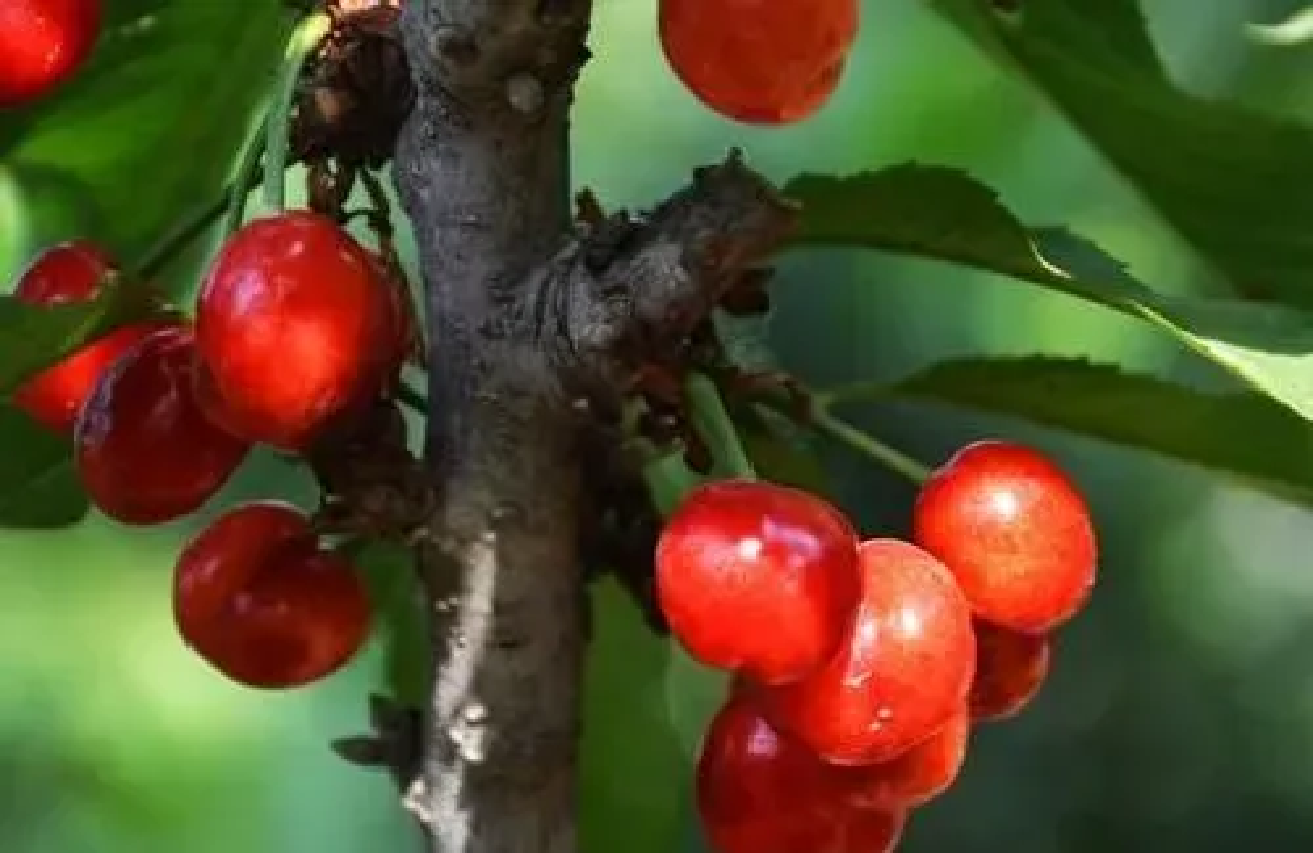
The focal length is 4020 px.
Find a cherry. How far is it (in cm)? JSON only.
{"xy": [295, 329], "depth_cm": 36.2}
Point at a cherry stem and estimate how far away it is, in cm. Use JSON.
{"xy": [287, 103], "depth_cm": 38.3}
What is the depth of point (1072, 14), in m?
0.447
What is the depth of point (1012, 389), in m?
0.444
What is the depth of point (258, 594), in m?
0.398
